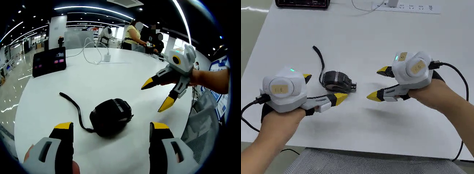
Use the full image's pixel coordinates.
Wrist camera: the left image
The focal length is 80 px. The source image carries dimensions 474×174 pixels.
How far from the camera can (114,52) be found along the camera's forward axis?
2.865ft

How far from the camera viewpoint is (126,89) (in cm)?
32.6

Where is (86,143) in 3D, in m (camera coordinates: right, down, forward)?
(-0.065, 0.131, 0.135)

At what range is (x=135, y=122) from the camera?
207mm

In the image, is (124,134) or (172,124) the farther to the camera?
(172,124)

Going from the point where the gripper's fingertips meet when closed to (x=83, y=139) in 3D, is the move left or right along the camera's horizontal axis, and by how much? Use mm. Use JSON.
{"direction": "left", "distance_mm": 77}

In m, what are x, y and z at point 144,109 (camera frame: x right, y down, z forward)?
(0.106, 0.078, 0.251)

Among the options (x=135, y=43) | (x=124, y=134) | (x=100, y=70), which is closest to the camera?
(x=124, y=134)

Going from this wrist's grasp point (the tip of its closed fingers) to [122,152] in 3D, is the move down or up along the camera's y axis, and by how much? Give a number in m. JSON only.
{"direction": "down", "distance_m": 0.096}

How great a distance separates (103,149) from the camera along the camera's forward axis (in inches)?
5.24

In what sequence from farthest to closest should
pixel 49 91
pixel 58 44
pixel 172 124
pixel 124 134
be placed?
pixel 58 44 > pixel 49 91 > pixel 172 124 > pixel 124 134

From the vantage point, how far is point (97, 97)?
0.868 feet

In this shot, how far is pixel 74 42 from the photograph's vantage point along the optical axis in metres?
0.842

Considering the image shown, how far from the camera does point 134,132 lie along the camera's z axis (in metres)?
0.181

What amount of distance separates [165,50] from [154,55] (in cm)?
376.7

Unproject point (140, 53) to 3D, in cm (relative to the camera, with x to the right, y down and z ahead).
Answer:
(45.2, -60.2, 121.4)

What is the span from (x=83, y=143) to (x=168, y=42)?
560.4 cm

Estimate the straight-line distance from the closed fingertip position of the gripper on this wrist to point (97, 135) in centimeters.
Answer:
8.6

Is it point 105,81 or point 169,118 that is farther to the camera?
point 105,81

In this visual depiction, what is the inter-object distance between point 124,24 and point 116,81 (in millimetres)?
6637

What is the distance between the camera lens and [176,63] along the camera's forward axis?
5.76 inches

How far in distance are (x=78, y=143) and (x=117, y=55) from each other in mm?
825

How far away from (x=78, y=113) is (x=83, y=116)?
0.67 inches

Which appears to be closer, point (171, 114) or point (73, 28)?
point (171, 114)

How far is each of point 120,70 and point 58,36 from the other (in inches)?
184.54

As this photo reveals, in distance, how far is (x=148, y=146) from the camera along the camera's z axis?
0.147m

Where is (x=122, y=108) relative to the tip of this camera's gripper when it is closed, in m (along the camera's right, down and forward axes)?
(0.011, -0.022, 0.016)
